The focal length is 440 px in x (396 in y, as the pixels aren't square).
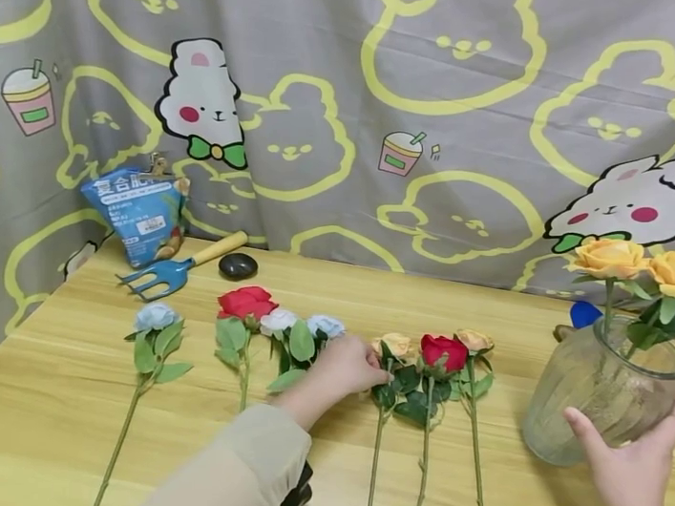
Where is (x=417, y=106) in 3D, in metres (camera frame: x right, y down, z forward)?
(0.098, -0.200, 0.541)

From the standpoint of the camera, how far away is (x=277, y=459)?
35.2 cm

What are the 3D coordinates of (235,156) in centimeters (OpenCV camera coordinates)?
(-15.0, -15.9, 65.4)

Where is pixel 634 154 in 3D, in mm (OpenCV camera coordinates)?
(355, -130, 523)

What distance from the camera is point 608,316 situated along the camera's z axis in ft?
1.318

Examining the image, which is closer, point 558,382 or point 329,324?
point 558,382

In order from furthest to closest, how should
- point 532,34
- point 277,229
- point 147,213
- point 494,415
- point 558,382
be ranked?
point 277,229
point 147,213
point 494,415
point 532,34
point 558,382

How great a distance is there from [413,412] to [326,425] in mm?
103

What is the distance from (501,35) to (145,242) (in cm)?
54.7

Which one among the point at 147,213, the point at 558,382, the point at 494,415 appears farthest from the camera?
the point at 147,213

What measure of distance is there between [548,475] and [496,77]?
0.492 metres

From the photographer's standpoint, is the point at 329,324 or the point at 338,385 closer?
the point at 338,385

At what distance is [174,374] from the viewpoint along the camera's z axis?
0.535 metres

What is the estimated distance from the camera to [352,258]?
73.1cm

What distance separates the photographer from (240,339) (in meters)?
0.546

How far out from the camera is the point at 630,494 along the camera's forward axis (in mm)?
366

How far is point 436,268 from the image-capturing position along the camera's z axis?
716 millimetres

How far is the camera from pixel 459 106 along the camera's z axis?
0.534 m

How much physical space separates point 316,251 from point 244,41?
0.357m

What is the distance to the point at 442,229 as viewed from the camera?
659 millimetres

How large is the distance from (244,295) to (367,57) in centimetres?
35.4

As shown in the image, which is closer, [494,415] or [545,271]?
[494,415]

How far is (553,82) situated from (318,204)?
35.2cm
